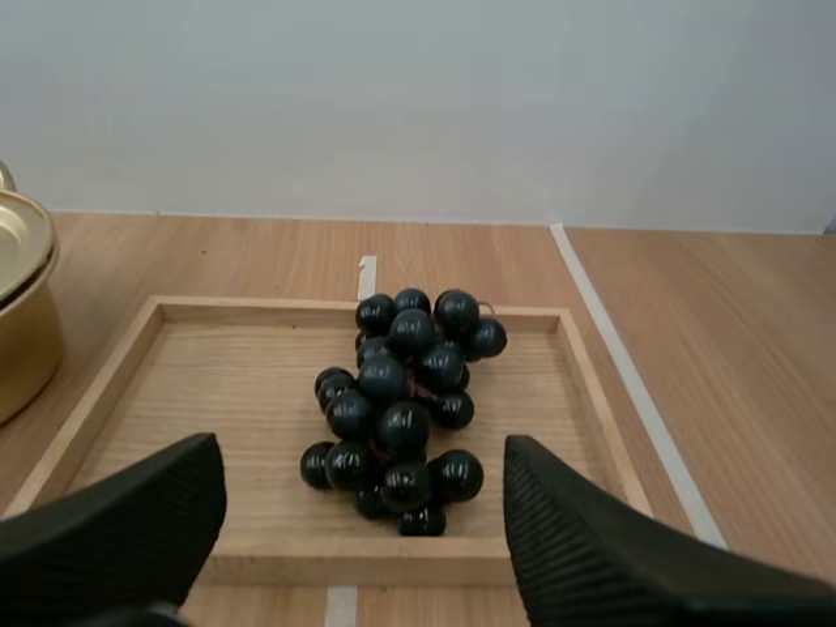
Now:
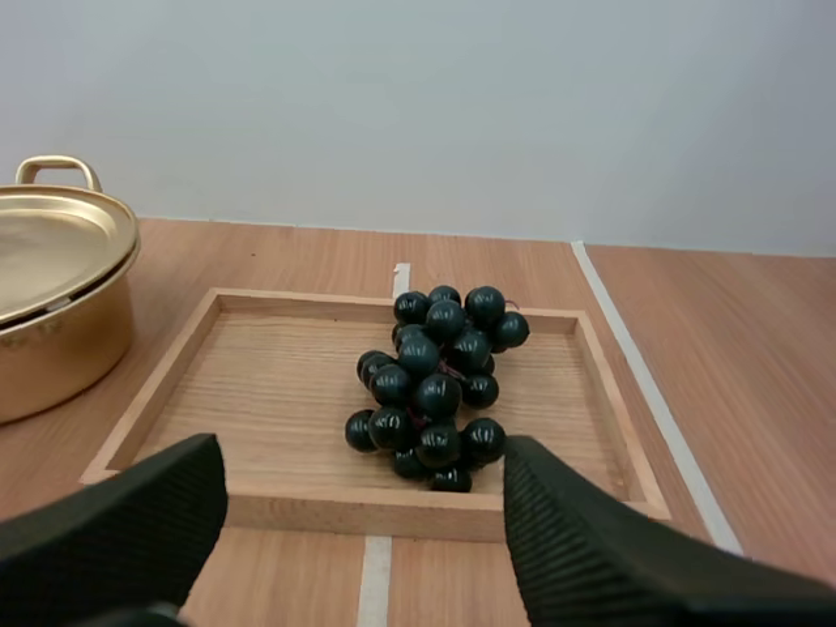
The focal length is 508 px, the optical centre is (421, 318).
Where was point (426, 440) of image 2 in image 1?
[391, 481]
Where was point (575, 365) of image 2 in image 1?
[558, 369]
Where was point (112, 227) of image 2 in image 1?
[24, 232]
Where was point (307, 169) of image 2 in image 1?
[260, 154]
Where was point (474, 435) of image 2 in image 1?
[447, 471]
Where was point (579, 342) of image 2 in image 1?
[561, 343]
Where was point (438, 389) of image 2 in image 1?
[403, 421]
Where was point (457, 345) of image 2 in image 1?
[426, 361]
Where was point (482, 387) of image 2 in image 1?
[455, 407]
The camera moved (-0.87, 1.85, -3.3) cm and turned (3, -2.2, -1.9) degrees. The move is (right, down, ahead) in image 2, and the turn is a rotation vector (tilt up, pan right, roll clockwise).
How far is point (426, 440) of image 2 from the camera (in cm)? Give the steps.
In image 1: (391, 481)
Lens distortion: small
Corrected for the turn = (391, 481) rotated by (-3, 2.2, 1.9) degrees = (404, 510)
Disparity in y = 510 - 440 = 70 px
Pixels from centre = 510 - 318 = 192 px
Depth = (focal length · move down - pixels from centre · move ahead) / disparity = (508 · 1.85 - 192 · (-3.3)) / 70 = (939.8 - (-633.6)) / 70 = 1573.4 / 70 = 22.5 cm
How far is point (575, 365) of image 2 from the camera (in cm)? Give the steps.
In image 1: (558, 369)
Lens distortion: small
Corrected for the turn = (558, 369) rotated by (-3, 2.2, 1.9) degrees = (578, 402)
Disparity in y = 402 - 365 = 37 px
Pixels from centre = 402 - 318 = 84 px
Depth = (focal length · move down - pixels from centre · move ahead) / disparity = (508 · 1.85 - 84 · (-3.3)) / 37 = (939.8 - (-277.2)) / 37 = 1217 / 37 = 32.9 cm
